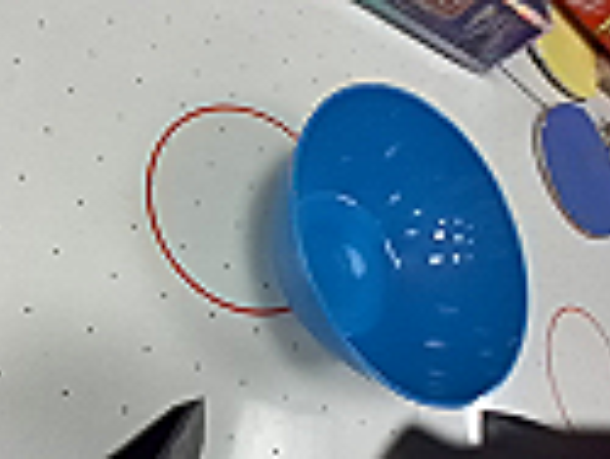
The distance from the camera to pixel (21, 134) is 0.188 m.
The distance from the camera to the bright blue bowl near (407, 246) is 0.293 m.
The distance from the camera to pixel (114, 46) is 0.227 m.
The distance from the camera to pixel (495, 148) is 0.440 m.
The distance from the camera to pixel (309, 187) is 0.270 m.
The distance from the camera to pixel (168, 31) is 0.250 m.
